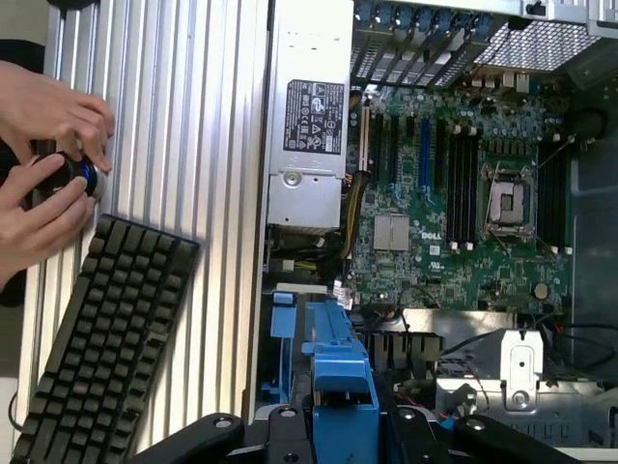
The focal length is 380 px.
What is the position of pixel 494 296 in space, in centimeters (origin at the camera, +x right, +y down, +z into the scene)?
(24.1, 7.7, 48.9)

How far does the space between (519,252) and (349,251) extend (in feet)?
0.82

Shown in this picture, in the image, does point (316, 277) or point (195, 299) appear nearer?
point (316, 277)

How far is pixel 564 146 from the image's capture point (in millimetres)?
501

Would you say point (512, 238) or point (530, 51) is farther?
point (512, 238)

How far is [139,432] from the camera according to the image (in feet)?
1.49

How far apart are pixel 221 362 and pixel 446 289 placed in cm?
30.0

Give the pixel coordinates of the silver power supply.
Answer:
(307, 145)

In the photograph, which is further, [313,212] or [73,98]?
[73,98]

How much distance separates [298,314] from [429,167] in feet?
0.88

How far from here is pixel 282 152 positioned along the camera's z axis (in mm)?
328

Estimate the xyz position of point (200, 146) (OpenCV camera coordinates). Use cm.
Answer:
(-13.8, -11.5, 48.6)

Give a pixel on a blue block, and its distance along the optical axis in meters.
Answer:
(338, 386), 0.110 meters

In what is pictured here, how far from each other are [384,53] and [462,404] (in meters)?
0.39

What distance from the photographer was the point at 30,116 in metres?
0.43

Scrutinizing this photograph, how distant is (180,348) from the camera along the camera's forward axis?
47.3 cm

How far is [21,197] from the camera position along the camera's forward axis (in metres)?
0.40

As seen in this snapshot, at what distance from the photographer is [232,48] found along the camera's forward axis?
1.624ft

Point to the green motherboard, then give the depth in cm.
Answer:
(454,184), 49.1 cm

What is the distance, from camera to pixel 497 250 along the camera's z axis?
0.49 meters
